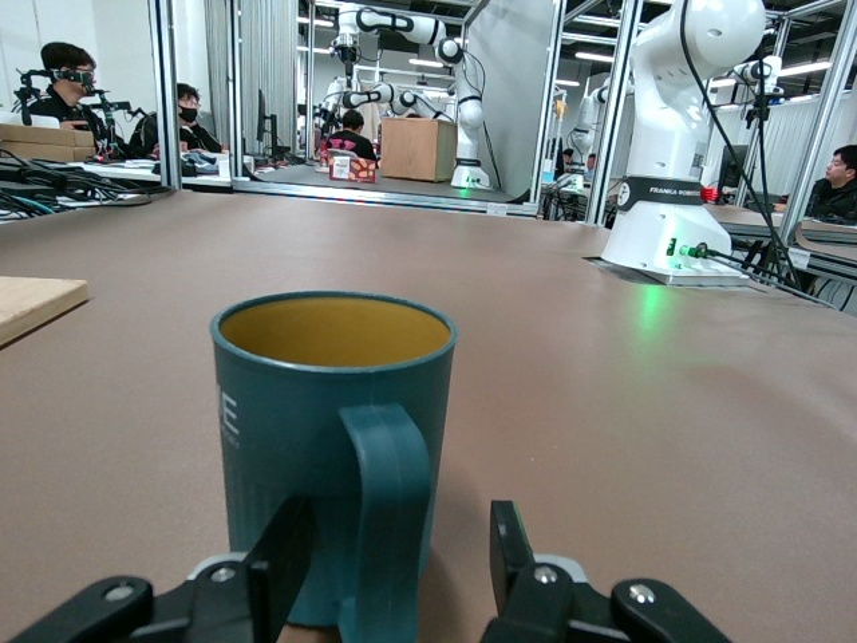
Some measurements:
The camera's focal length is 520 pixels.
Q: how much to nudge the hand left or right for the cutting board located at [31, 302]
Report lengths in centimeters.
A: 30.2 cm to the left.
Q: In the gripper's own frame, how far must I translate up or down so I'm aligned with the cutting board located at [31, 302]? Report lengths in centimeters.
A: Shift 6.1 cm up.
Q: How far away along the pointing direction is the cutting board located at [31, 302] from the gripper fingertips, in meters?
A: Around 0.241 m to go.
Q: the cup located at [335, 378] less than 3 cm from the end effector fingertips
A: No
